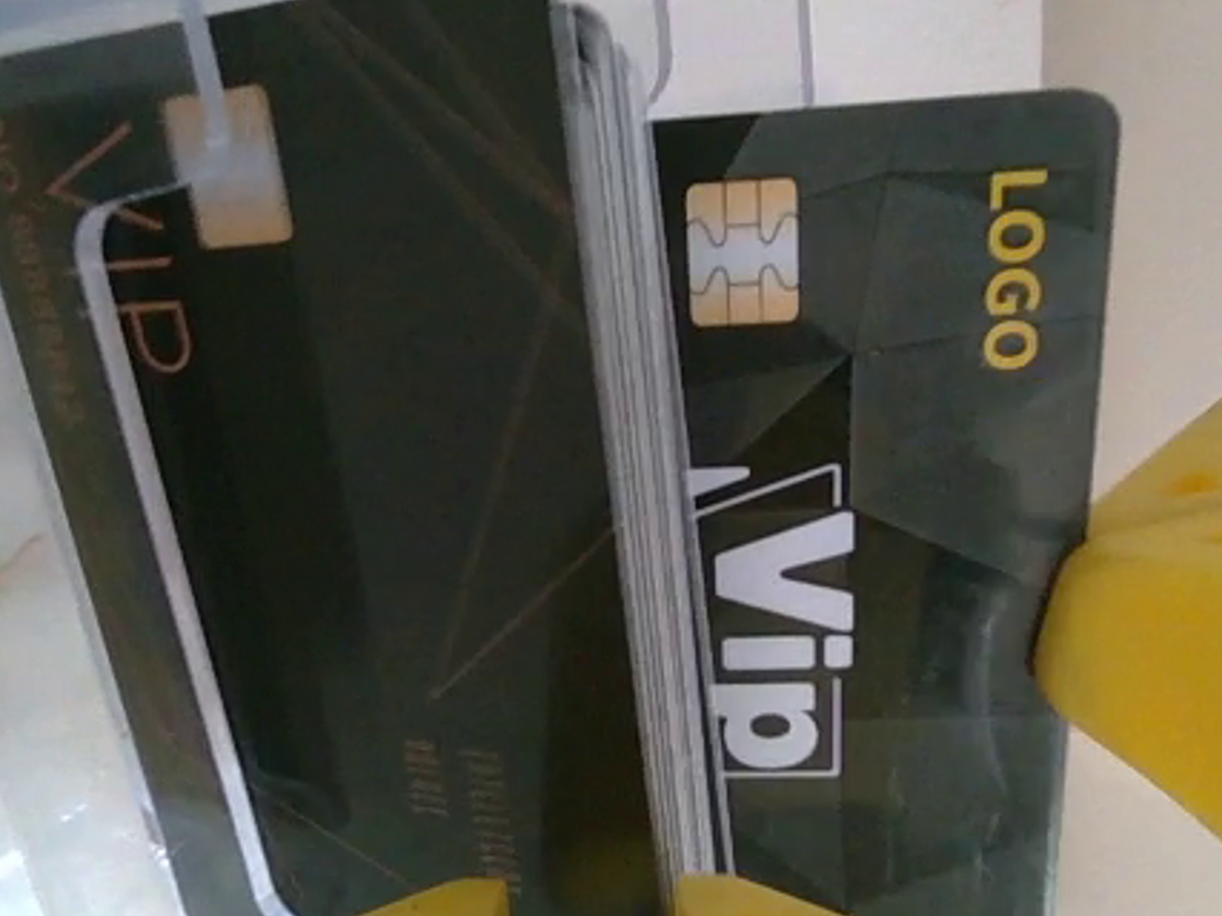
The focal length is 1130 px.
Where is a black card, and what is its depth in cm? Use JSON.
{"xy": [888, 270], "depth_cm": 8.4}
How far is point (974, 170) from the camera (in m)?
0.082
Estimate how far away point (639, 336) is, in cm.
7.8
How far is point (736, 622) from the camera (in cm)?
9.1
